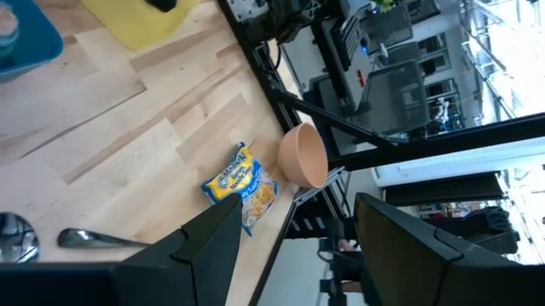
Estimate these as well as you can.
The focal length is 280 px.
In the tool frame, the metal spoon at (77, 238) is offset from the fingertips by 0.207 m left, 0.114 m down and 0.129 m forward.
